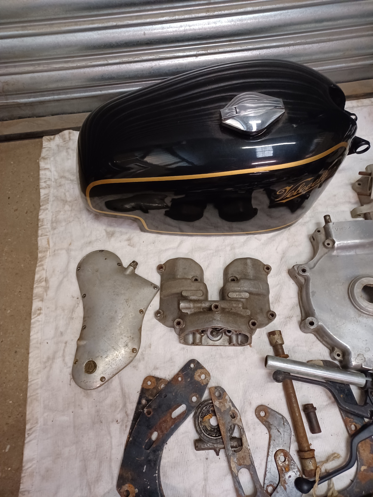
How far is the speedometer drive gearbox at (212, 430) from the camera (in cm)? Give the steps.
Edges: (210, 399), (210, 449)
True size ≈ 9.0 cm
Apparent size = 449 − 399 = 50 px
Focal length ≈ 360 px
Distance from the camera = focal length × true size ÷ apparent size = 360 × 9.0 ÷ 50 = 64.8 cm
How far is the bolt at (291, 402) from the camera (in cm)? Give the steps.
Edges: (275, 330), (312, 477)
True size ≈ 27.5 cm
Apparent size = √((312 − 275)² + (477 − 330)²) = 152 px
Distance from the camera = focal length × true size ÷ apparent size = 360 × 27.5 ÷ 152 = 65.1 cm
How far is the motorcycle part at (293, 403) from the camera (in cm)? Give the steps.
Edges: (274, 330), (313, 477)
True size ≈ 27.6 cm
Apparent size = √((313 − 274)² + (477 − 330)²) = 152 px
Distance from the camera = focal length × true size ÷ apparent size = 360 × 27.6 ÷ 152 = 65.4 cm
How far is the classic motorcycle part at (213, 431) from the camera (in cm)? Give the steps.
Edges: (210, 399), (210, 449)
True size ≈ 8.9 cm
Apparent size = 449 − 399 = 50 px
Distance from the camera = focal length × true size ÷ apparent size = 360 × 8.9 ÷ 50 = 64.1 cm
